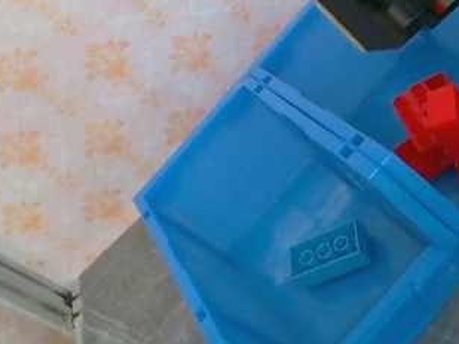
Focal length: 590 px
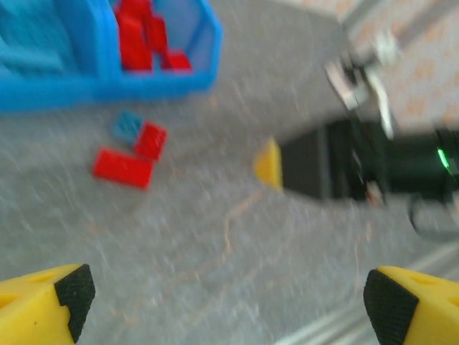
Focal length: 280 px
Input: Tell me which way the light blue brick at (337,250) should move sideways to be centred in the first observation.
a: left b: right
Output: a: left
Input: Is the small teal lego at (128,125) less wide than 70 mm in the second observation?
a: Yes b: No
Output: a: Yes
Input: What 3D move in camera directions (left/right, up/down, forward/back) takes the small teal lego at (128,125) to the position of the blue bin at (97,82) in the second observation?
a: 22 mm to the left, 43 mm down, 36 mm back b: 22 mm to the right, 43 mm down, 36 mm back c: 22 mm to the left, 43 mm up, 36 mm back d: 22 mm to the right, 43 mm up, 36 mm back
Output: c: 22 mm to the left, 43 mm up, 36 mm back
